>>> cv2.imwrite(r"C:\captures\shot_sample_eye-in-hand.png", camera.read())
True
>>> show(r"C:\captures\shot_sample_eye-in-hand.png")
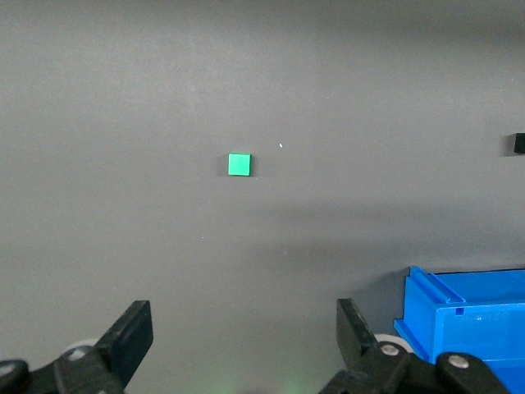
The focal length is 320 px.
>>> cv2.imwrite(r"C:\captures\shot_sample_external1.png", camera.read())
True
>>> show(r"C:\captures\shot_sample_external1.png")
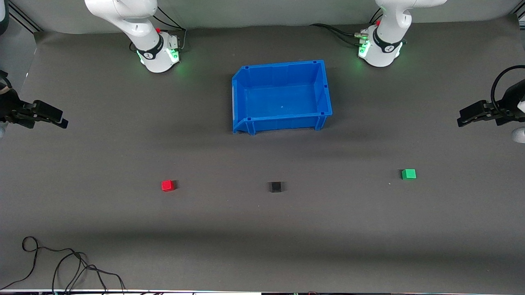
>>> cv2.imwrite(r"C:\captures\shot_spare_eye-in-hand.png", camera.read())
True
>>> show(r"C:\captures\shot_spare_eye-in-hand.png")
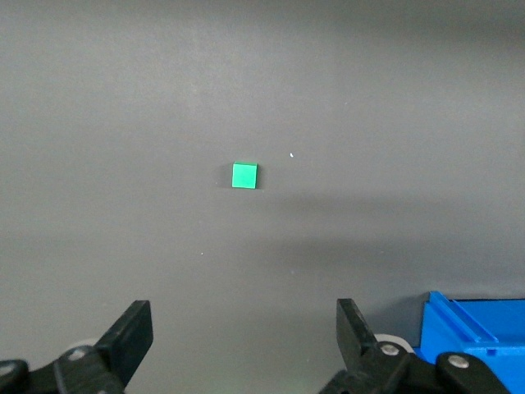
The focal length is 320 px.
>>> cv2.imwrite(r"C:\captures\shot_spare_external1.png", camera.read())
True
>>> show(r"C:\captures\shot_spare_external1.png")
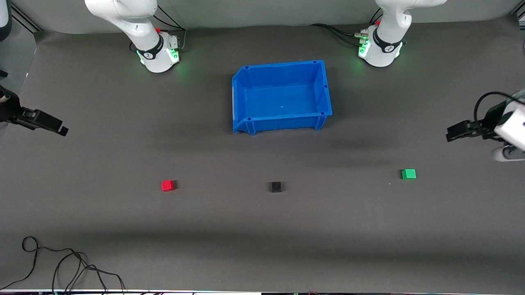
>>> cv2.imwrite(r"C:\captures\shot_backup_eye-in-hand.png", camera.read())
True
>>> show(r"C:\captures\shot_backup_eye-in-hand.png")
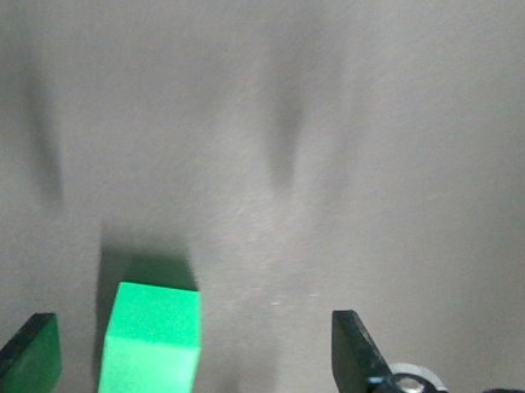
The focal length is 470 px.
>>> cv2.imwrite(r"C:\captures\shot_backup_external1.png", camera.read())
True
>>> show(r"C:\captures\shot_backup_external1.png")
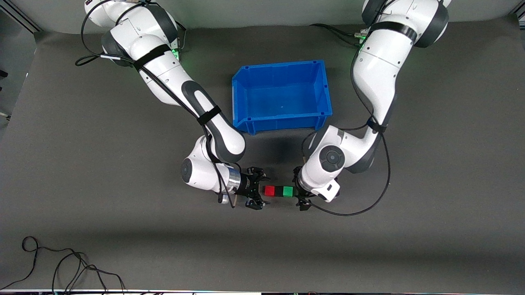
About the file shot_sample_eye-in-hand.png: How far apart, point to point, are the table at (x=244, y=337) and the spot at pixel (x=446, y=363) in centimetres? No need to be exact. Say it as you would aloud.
sixty centimetres
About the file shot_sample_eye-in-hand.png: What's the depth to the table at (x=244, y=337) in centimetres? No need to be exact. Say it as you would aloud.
sixty-four centimetres
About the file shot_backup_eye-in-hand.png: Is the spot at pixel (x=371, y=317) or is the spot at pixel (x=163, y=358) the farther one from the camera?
the spot at pixel (x=371, y=317)
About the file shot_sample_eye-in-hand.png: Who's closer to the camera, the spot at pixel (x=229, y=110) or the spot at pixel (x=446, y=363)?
the spot at pixel (x=446, y=363)
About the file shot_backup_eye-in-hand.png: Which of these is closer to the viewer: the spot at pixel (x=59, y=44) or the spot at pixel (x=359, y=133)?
the spot at pixel (x=59, y=44)
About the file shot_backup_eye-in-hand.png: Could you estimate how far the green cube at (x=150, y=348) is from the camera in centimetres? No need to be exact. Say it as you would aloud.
seventeen centimetres
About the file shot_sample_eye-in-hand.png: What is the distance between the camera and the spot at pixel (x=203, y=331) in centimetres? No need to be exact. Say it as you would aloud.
sixty-four centimetres
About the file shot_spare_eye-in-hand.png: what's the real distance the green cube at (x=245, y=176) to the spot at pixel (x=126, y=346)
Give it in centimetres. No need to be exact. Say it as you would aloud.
thirty-eight centimetres
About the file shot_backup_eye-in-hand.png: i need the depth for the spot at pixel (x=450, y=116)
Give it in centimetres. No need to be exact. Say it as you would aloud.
nineteen centimetres
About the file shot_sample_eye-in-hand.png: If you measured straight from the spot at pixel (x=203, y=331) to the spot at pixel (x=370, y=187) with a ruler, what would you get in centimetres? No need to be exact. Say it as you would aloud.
forty-three centimetres
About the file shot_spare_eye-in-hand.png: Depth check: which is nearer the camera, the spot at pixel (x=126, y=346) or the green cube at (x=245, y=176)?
the spot at pixel (x=126, y=346)
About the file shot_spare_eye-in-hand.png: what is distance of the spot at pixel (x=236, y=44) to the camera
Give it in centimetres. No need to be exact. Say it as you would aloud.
forty-seven centimetres
